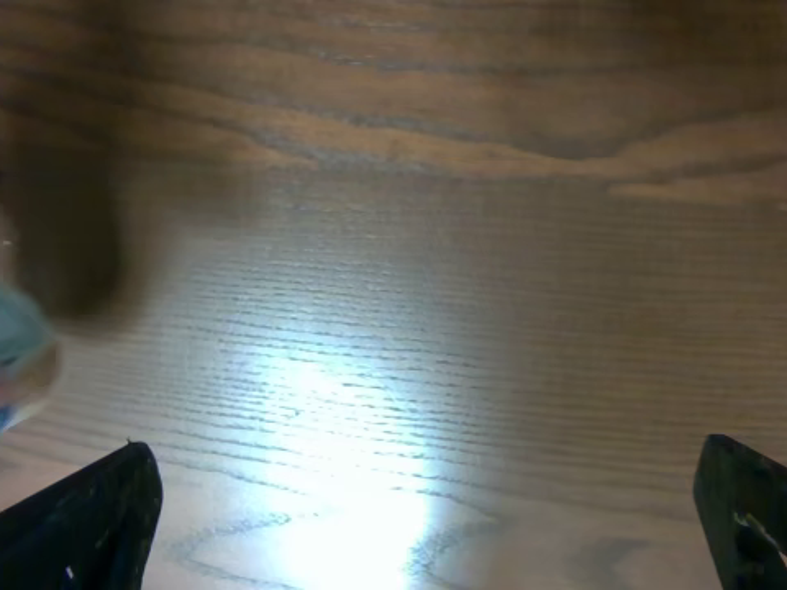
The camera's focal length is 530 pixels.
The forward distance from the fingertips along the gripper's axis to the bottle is 4 inches.
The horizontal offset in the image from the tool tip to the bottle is 6 inches to the left.
